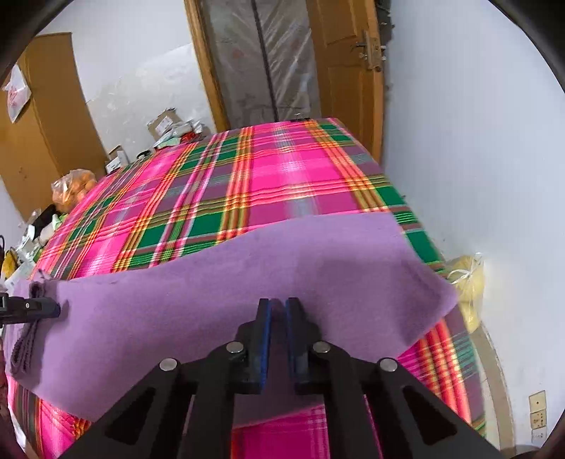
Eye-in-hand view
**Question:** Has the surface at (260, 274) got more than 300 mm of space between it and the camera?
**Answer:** No.

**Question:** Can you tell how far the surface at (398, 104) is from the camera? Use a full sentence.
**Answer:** The distance between the lens and the surface at (398, 104) is 813 mm.

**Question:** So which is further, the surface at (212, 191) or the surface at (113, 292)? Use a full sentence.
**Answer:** In this photo, of the surface at (212, 191) and the surface at (113, 292), the more distant one is the surface at (212, 191).

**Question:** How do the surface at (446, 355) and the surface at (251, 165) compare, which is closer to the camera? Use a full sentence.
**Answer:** From the camera's viewpoint, the closer of the surface at (446, 355) and the surface at (251, 165) is the surface at (446, 355).

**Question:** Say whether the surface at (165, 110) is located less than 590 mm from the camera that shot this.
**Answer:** No.

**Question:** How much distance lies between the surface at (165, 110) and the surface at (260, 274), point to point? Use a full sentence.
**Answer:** The distance of the surface at (165, 110) from the surface at (260, 274) is about 1519 mm.

